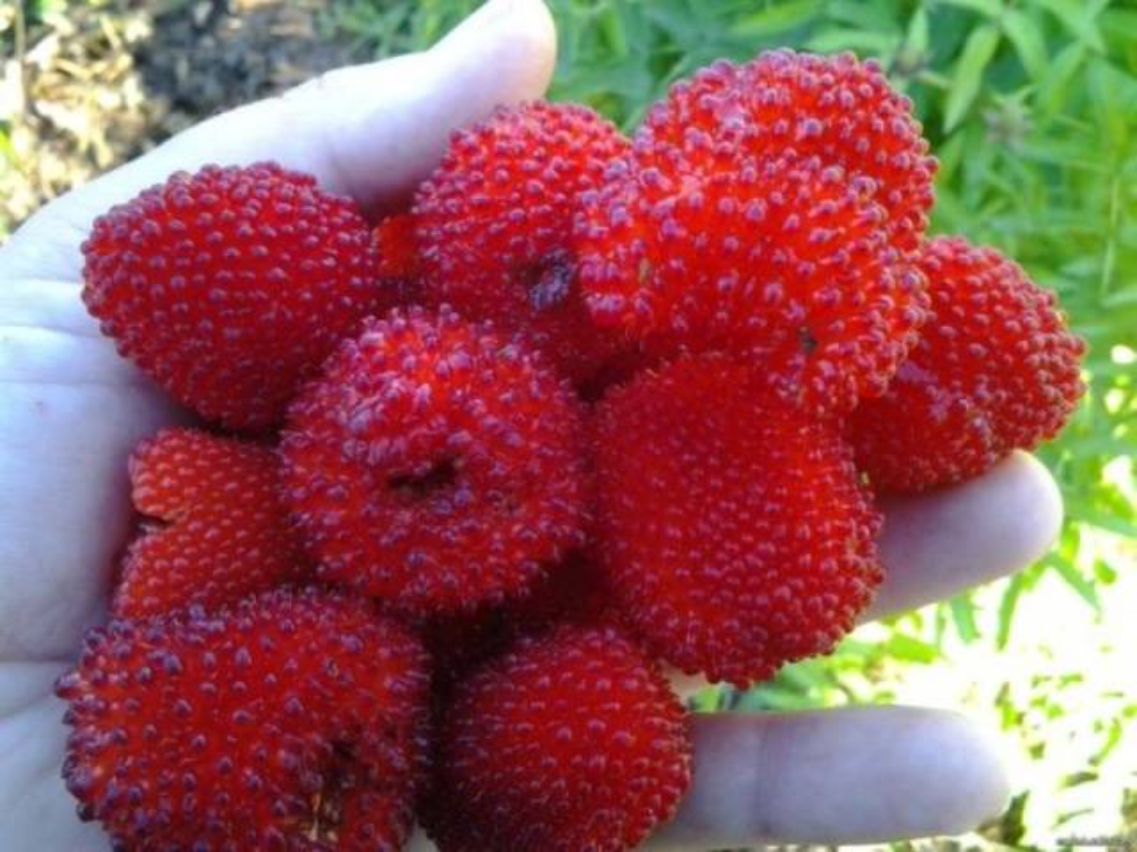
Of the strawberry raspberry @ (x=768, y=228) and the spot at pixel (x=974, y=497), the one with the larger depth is the spot at pixel (x=974, y=497).
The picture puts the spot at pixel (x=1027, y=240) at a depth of 35.7cm.
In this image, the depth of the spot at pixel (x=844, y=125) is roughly 26.4cm.
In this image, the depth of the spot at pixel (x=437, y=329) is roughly 26.5cm.
